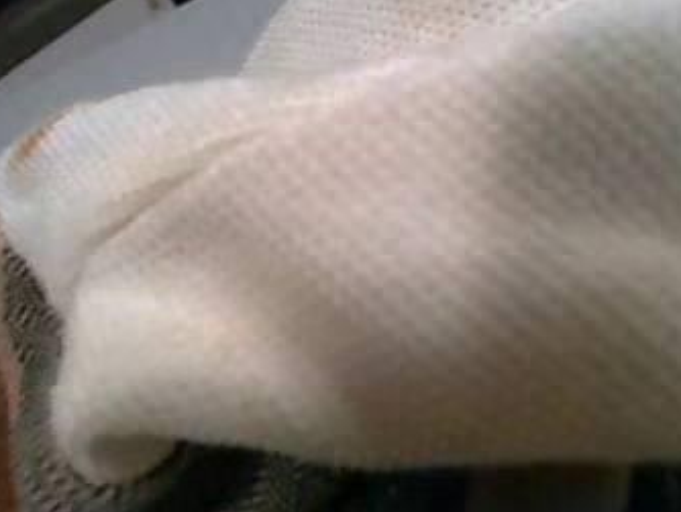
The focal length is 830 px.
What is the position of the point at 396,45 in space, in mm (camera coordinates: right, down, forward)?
(4, -16, 61)

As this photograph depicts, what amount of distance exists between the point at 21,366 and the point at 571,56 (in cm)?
5.1

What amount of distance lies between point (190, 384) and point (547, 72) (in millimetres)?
30

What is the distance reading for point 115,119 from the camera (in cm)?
6.3

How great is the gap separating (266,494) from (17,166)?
0.102ft

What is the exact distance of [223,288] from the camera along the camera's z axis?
0.183 ft

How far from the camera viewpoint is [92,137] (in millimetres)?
63

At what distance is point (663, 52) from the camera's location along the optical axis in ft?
0.167

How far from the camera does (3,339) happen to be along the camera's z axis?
0.074m

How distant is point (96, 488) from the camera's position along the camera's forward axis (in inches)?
2.51

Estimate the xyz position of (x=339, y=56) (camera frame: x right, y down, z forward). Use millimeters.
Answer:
(0, -15, 64)

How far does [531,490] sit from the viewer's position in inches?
2.42

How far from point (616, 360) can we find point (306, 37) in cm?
3.5

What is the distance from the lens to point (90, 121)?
6.4 centimetres

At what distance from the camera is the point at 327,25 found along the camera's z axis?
0.217ft

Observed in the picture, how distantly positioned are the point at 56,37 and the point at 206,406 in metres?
1.250

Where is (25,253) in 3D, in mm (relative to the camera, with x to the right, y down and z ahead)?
(-24, 0, 67)
